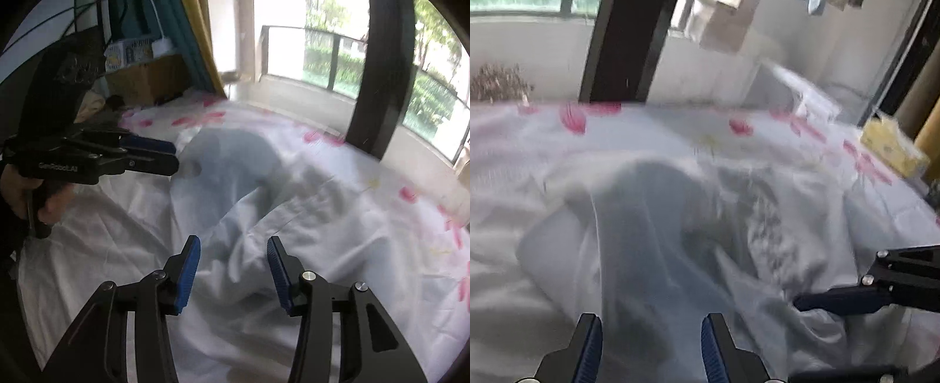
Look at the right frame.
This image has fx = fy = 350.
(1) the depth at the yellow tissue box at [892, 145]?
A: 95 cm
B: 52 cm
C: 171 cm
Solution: B
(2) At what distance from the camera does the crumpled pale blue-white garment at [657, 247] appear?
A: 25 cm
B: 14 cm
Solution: B
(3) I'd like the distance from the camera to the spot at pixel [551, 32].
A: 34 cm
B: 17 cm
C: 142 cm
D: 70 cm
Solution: C
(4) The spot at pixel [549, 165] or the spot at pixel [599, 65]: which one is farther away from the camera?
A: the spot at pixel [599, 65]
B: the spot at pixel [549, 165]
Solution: A
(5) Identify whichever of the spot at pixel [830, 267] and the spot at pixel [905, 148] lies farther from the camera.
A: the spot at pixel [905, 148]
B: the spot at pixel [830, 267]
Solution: A
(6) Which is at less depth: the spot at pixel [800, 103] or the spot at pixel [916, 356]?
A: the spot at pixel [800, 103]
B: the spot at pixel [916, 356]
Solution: B
